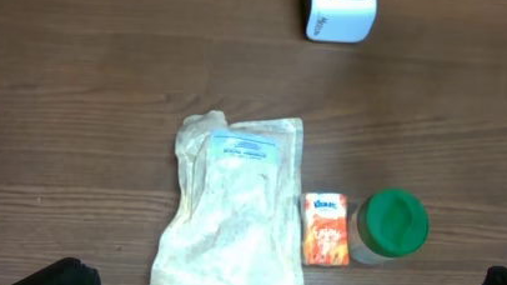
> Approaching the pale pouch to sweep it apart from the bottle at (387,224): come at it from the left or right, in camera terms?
Right.
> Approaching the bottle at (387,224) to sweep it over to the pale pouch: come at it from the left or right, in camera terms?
Right.
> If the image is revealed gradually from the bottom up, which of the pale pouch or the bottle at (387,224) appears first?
The pale pouch.
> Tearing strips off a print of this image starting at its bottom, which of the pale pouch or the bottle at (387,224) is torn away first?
The pale pouch.
